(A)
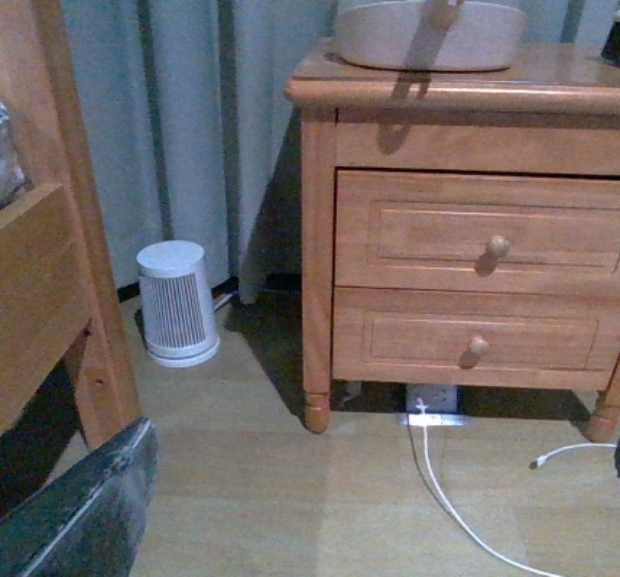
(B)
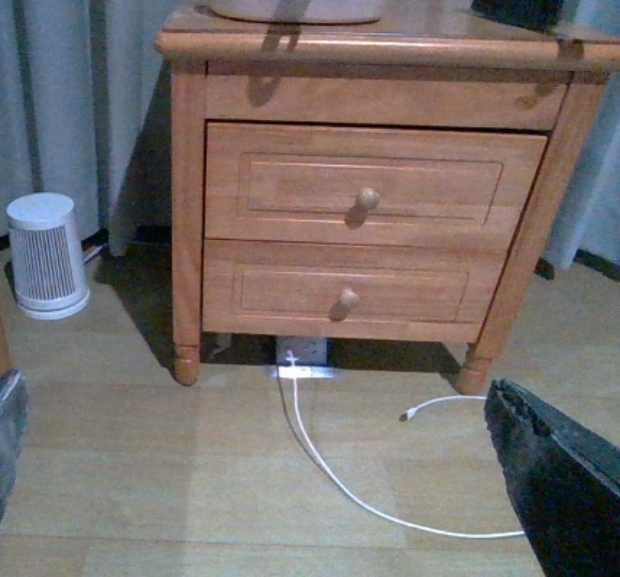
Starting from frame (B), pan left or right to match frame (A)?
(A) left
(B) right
(A) left
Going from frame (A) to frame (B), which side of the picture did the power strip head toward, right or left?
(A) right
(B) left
(B) left
